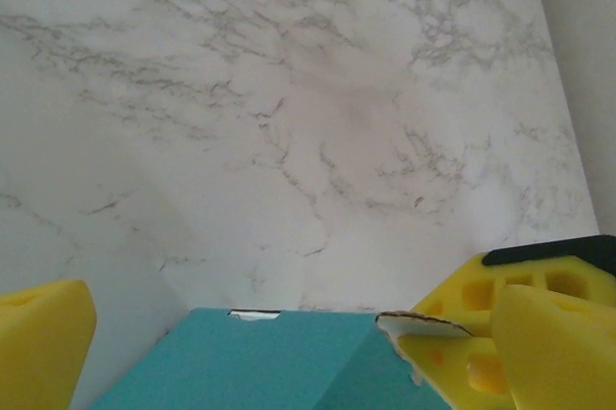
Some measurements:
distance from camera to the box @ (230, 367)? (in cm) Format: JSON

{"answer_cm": 13.7}

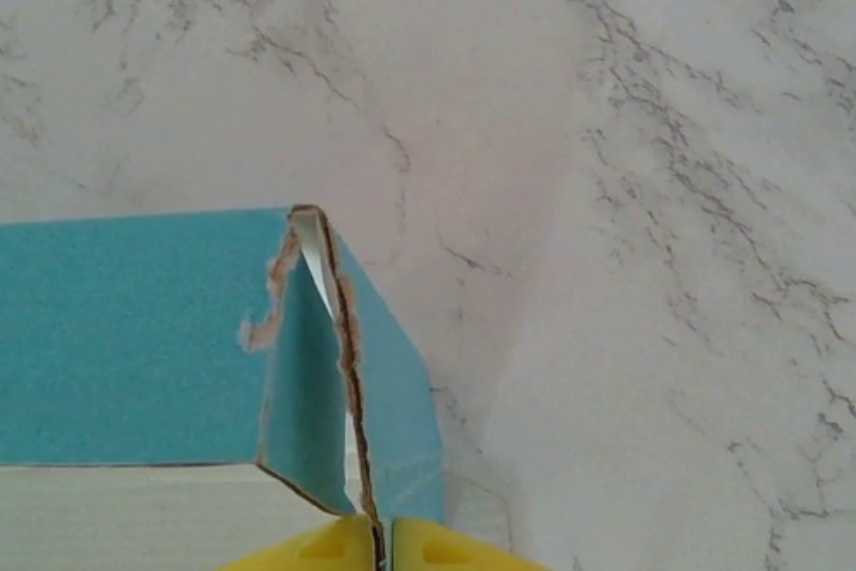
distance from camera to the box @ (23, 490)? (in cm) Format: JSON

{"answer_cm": 21.0}

